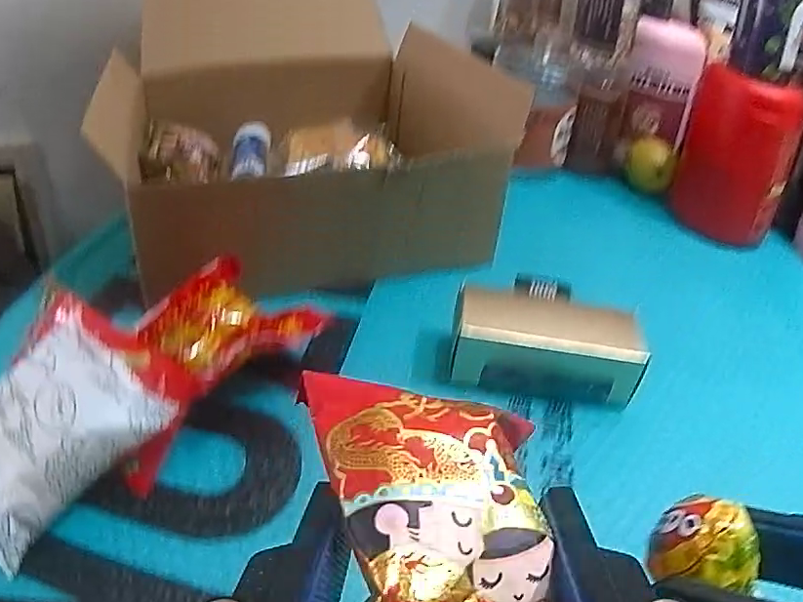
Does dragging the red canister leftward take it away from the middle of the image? no
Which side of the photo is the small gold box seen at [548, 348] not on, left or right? left
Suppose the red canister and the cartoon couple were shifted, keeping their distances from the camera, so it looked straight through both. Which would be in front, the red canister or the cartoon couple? the cartoon couple
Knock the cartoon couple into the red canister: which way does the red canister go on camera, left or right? right
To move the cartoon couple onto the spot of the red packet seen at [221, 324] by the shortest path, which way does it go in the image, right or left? left
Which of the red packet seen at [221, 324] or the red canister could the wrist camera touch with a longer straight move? the red canister
